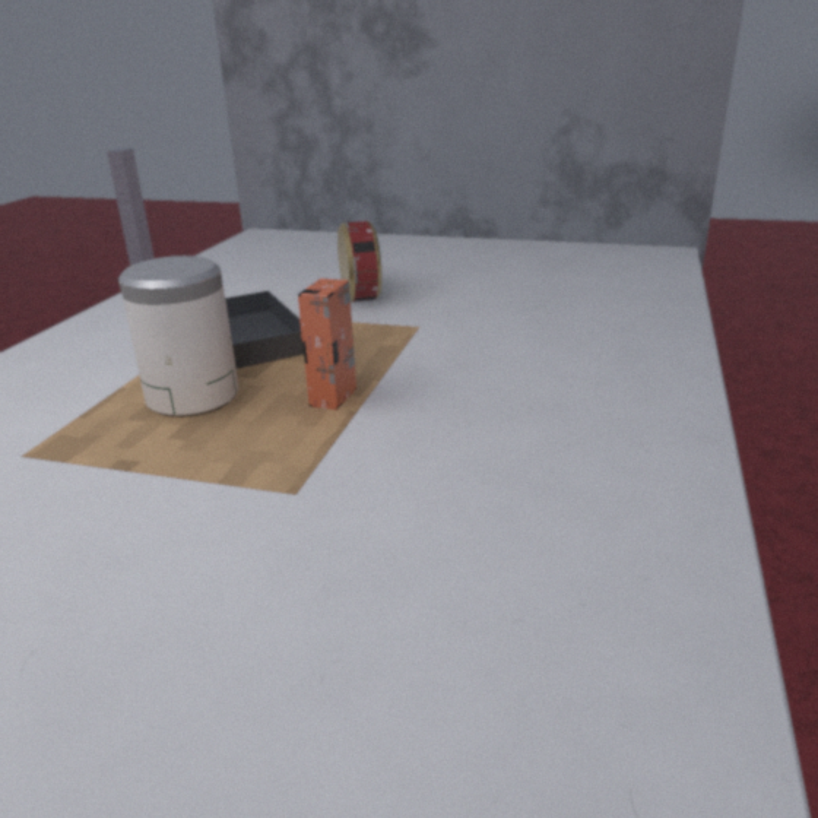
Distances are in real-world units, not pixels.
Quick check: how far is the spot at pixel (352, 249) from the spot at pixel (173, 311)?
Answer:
26.9 centimeters
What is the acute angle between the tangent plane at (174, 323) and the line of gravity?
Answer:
0°
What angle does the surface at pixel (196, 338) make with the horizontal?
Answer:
90°
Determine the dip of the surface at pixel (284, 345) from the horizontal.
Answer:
90°
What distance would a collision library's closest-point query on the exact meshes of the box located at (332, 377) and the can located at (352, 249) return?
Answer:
18.3 centimeters
